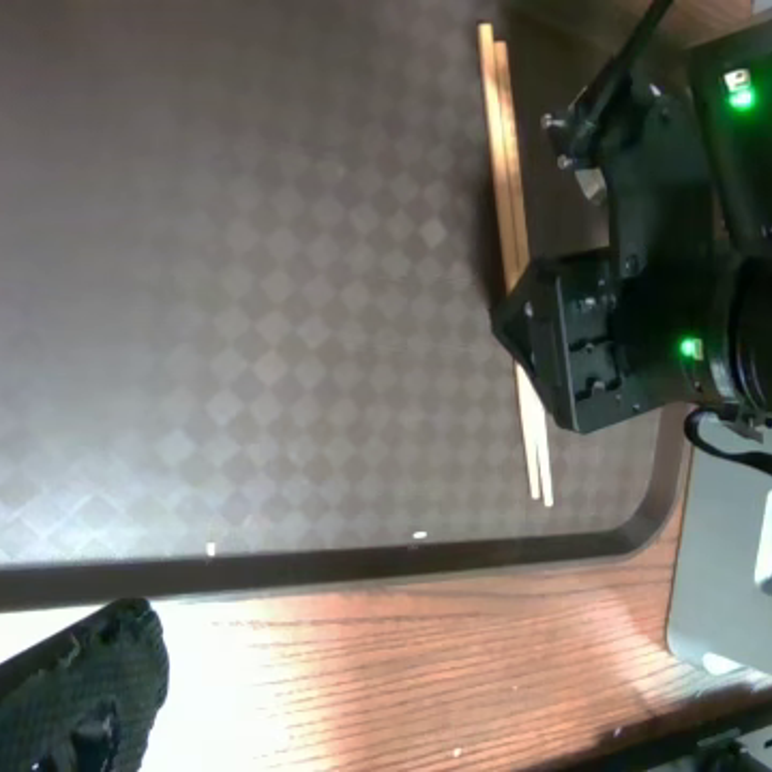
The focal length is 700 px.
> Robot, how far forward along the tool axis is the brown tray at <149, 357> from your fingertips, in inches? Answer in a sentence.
The approach depth from the fingertips to the brown tray at <149, 357> is about 7.0 inches.
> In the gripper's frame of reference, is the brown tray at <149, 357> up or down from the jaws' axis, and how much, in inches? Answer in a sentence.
The TCP, moving up or down in the gripper frame to center on the brown tray at <149, 357>, needs to go 1.4 inches down.
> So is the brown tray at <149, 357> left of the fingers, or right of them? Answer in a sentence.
To grasp the brown tray at <149, 357>, the jaws have to slide left.
